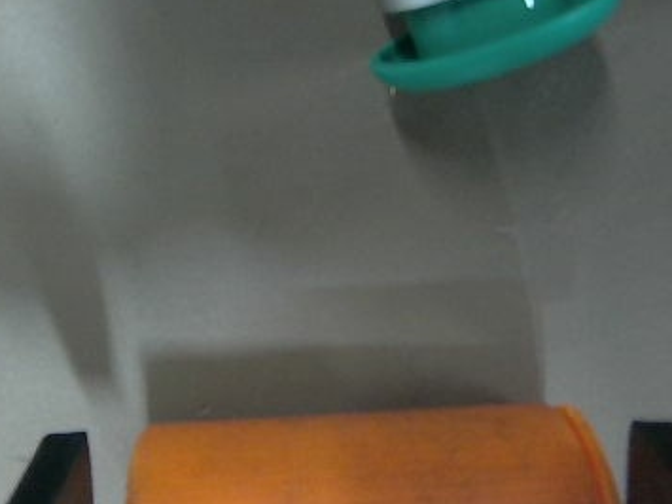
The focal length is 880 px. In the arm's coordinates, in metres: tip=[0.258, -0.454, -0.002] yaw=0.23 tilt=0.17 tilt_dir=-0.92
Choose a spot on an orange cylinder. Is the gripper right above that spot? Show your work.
Orange cylinder: at (373, 499)
Where the gripper would land: (351, 447)
Offset right in the picture ≈ 0.002 m
Offset up in the picture ≈ 0.003 m
Picture right, in the arm's axes = (cos(yaw), sin(yaw)) = (cos(0.23), sin(0.23)) = (0.974, 0.228)
Picture up, in the arm's axes = (-sin(yaw), cos(yaw)) = (-0.228, 0.974)
Move = offset right × picture right + offset up × picture up = 0.002 × (0.974, 0.228) + 0.003 × (-0.228, 0.974) = (0.001, 0.003) m
Goal = tip + move = (0.258, -0.454) + (0.001, 0.003) = (0.259, -0.451) m
Length of the move = √(0.001² + 0.003²) = 0.003 m
Lined up (within 0.02 m)? 0.003 < 0.02, so yes
